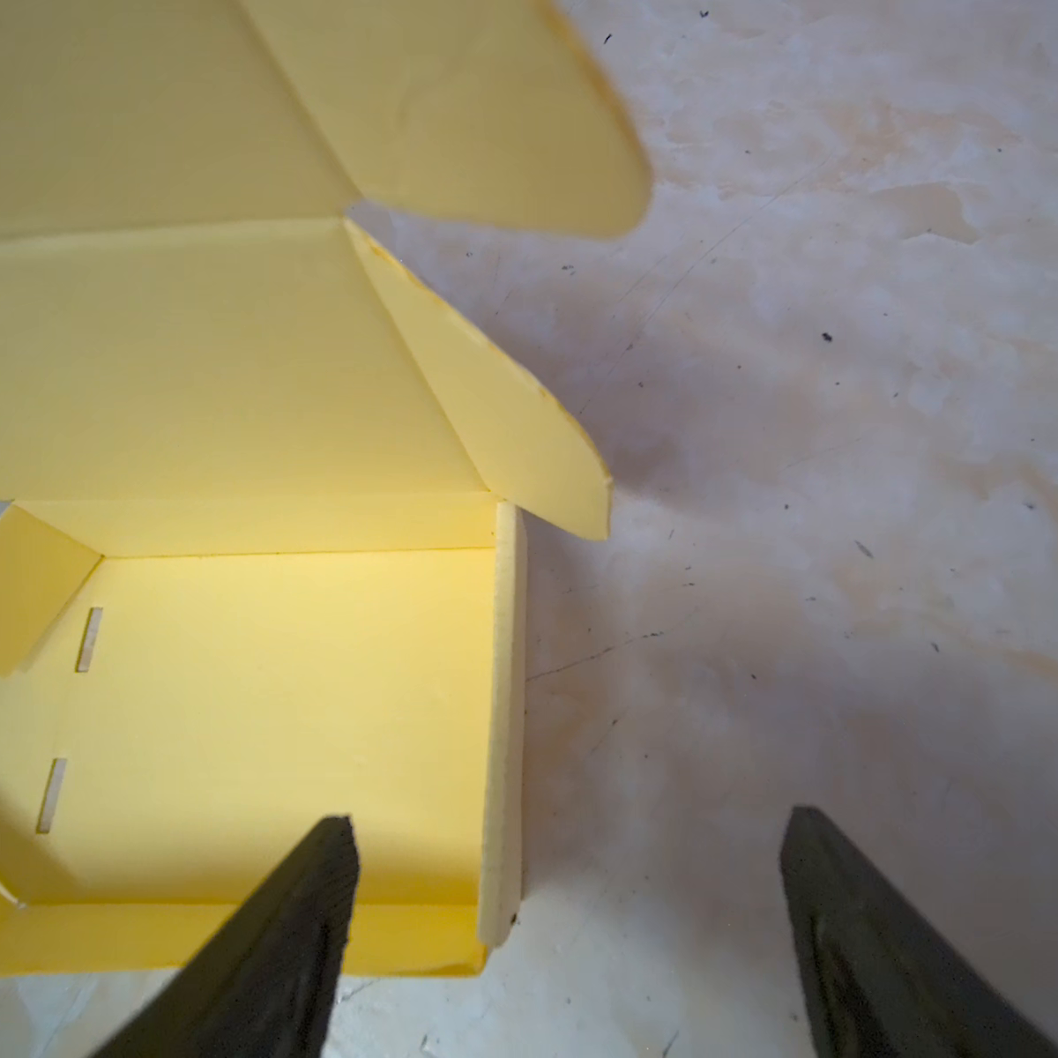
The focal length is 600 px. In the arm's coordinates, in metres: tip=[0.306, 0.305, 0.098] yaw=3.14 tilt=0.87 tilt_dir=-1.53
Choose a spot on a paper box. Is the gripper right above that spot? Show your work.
Paper box: pixel (48, 292)
Going straight down, the gripper lands at: (571, 821)
Error right in the picture ≈ -0.076 m
Error up in the picture ≈ 0.076 m
Picture right, in the arm's axes = (cos(yaw), sin(yaw)) = (cos(3.14), sin(3.14)) = (-1.000, 0.002)
Picture up, in the arm's axes = (-sin(yaw), cos(yaw)) = (-0.002, -1.000)
Move = error right × picture right + error up × picture up = -0.076 × (-1.000, 0.002) + 0.076 × (-0.002, -1.000) = (0.076, -0.076) m
New position = tip + move = (0.306, 0.305) + (0.076, -0.076) = (0.382, 0.229) m
Distance to move = √(0.076² + (-0.076)²) = 0.107 m
Lined up (within 0.02 m)? 0.107 ≥ 0.02, so no
